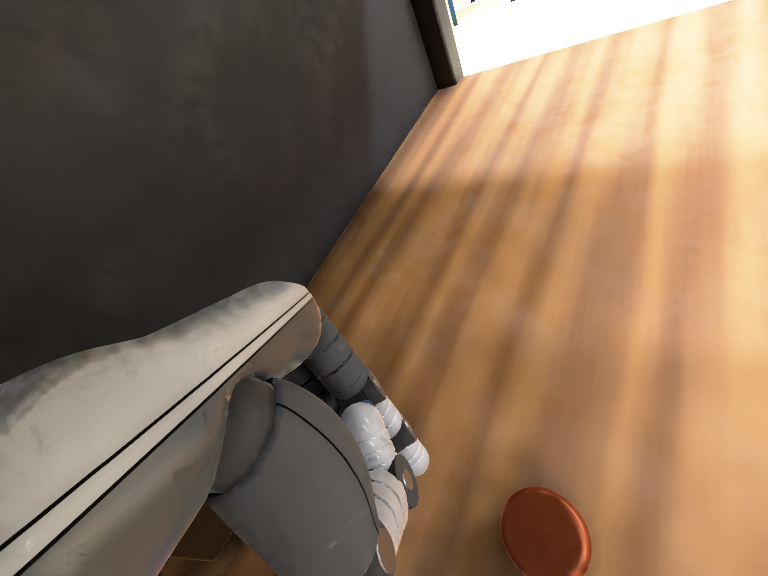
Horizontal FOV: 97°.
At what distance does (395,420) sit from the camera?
0.641ft

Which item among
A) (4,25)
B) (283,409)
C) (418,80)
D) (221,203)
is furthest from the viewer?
(418,80)

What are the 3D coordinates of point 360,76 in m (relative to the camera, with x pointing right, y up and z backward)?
(-0.032, 0.284, -0.457)

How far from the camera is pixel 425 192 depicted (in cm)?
43.4

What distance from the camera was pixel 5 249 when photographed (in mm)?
213

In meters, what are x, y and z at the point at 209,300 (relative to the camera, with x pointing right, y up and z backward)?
(-0.164, -0.012, -0.320)

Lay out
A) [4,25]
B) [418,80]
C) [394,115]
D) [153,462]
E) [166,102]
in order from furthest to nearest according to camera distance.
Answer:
[418,80] > [394,115] > [166,102] > [4,25] > [153,462]

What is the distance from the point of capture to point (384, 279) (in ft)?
1.19

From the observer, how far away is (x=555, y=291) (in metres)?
0.27

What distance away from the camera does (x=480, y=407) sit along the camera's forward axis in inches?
9.37

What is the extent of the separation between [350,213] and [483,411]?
318 mm

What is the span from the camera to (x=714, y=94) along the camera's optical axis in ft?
1.08

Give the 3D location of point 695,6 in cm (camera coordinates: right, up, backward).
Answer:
(190.1, 171.8, -207.9)

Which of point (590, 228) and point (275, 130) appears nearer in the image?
point (590, 228)

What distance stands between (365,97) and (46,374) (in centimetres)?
49.1

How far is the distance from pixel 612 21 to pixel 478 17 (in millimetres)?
1847

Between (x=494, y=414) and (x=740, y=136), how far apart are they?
31.5cm

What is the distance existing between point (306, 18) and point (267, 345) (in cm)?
41.7

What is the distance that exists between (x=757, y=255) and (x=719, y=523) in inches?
6.74

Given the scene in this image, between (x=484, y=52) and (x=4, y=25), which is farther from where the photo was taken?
(x=484, y=52)

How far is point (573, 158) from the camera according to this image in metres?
0.36

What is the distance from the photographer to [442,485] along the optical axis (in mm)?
218

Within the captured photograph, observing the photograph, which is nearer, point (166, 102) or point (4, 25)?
point (4, 25)
